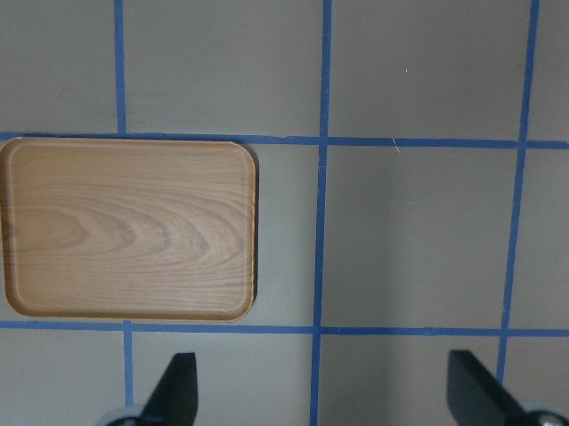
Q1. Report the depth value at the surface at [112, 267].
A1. 52.0 centimeters

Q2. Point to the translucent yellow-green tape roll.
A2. no translucent yellow-green tape roll in this image

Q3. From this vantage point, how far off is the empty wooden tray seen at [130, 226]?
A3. 51.4 centimeters

